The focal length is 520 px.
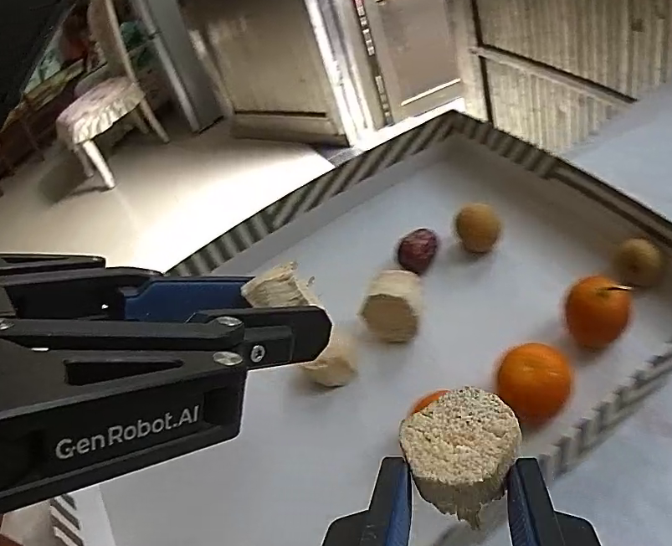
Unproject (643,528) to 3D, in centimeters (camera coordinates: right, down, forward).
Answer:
(11.4, 9.6, 15.2)

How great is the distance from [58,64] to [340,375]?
18.337ft

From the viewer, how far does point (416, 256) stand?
277mm

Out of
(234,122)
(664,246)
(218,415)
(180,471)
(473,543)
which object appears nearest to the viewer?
(218,415)

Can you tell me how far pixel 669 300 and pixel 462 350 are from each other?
10.8cm

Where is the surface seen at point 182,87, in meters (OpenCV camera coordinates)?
(-0.841, -0.978, 2.529)

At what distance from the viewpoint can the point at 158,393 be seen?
9.1 centimetres

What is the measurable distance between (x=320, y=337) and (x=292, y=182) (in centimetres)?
186.5

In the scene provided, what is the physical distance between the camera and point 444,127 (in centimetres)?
34.4

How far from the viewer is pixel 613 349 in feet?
0.688

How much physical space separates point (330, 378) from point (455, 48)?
1.087 metres

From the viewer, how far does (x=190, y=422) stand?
9.9 cm

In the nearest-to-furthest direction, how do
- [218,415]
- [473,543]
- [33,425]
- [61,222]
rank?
[33,425]
[218,415]
[473,543]
[61,222]

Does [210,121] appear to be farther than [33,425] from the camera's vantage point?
Yes

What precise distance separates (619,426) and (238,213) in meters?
1.862

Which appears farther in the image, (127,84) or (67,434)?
(127,84)

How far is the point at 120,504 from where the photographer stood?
0.243 m

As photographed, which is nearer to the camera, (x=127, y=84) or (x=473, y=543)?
(x=473, y=543)

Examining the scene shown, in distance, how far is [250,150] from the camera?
2322 millimetres

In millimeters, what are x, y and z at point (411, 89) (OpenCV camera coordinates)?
(280, -763, 2028)

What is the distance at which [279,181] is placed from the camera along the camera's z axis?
2.028 m

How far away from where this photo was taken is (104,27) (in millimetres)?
2384

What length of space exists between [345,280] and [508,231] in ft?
0.323
